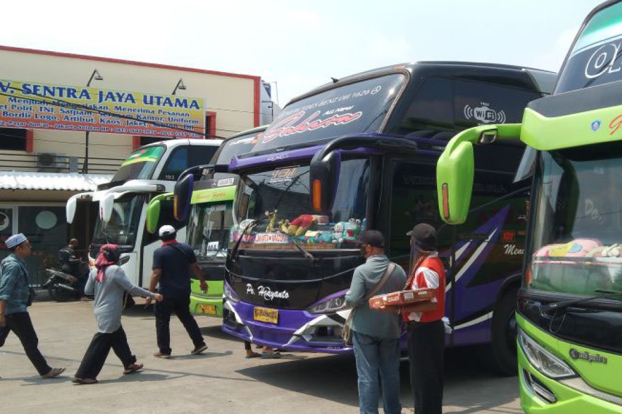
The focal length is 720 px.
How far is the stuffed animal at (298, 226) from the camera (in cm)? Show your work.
Endpoints: (281, 231), (315, 215)
Real size ≈ 39.2 cm
Apparent size = √((315 − 281)² + (231 − 215)²) = 38 px
Depth = focal length × real size / apparent size = 720 × 39.2 / 38 = 742.7 cm
